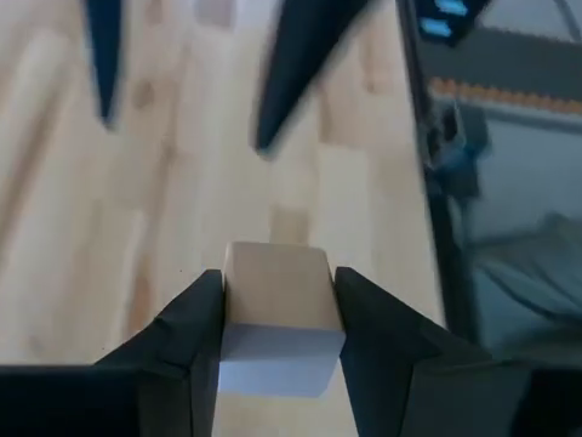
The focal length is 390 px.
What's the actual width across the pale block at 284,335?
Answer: ~27 millimetres
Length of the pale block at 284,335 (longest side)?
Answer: ~39 millimetres
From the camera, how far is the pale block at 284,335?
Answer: ~92 millimetres
